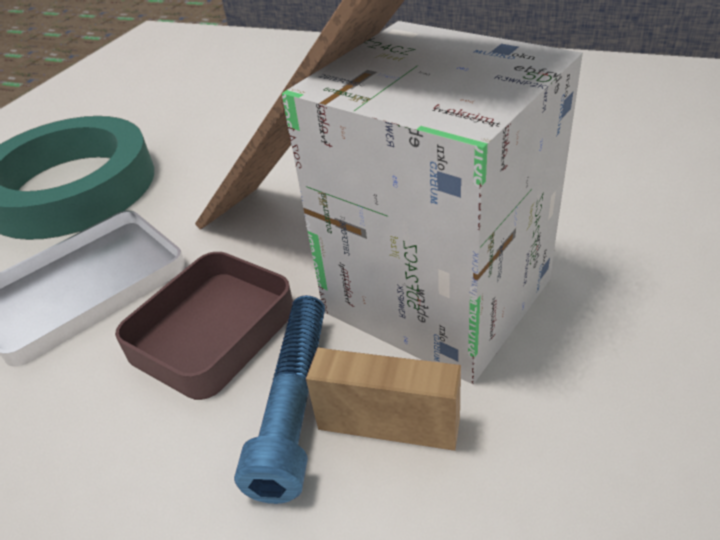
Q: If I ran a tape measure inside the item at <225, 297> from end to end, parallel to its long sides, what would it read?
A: approx. 6.7 cm
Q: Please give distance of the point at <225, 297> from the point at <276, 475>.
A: approx. 12.2 cm
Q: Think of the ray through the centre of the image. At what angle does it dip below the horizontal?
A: approx. 41 degrees
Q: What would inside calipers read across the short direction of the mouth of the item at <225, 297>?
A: approx. 5.4 cm
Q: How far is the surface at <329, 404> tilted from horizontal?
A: approx. 90 degrees
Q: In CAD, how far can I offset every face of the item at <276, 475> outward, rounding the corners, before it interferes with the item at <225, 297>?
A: approx. 0.6 cm
